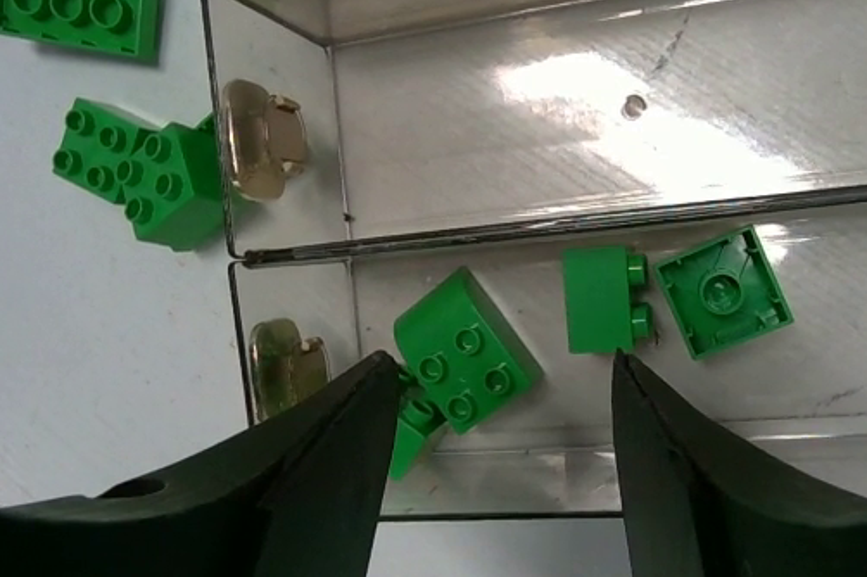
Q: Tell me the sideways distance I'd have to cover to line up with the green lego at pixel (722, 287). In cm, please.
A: Should be 6.4 cm to the right.
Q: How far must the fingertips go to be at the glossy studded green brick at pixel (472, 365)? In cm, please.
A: About 7.7 cm from the glossy studded green brick at pixel (472, 365).
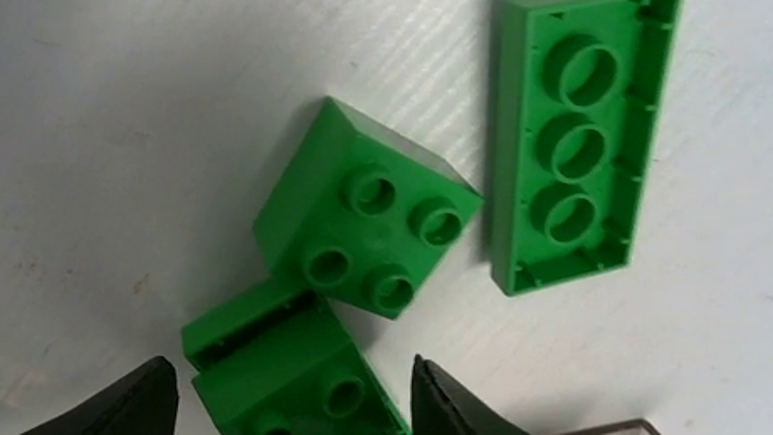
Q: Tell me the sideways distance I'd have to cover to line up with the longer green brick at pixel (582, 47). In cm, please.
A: Should be 5.4 cm to the right.
